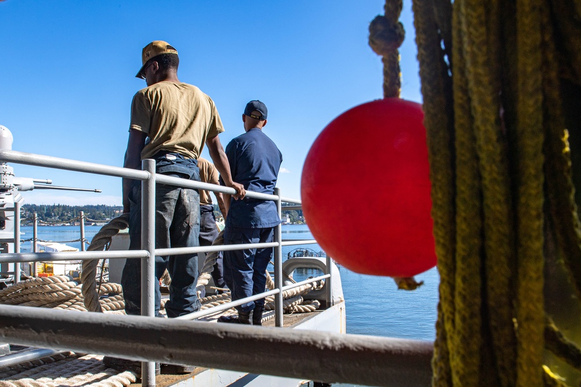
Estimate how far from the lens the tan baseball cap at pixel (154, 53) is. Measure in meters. 3.832
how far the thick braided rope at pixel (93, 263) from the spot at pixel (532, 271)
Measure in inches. 96.6
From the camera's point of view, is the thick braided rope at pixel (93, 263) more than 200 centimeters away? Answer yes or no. Yes
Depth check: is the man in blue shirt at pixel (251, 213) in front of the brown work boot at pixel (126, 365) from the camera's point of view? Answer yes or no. No
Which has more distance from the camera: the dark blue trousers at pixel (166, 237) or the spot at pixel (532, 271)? dark blue trousers at pixel (166, 237)
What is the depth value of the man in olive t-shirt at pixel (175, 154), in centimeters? 367.6
